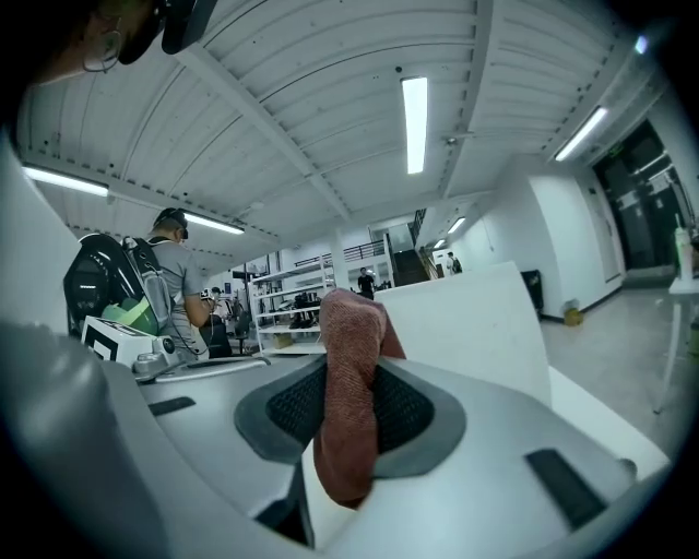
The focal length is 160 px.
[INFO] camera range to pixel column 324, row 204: 2.97 m
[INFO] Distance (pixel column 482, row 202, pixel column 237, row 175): 4.76 m
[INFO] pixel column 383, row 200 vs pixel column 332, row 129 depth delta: 1.65 m
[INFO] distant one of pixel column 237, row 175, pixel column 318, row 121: pixel column 237, row 175
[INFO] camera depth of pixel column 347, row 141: 1.67 m
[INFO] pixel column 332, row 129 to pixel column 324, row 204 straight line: 1.55 m
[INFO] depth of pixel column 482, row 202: 3.06 m
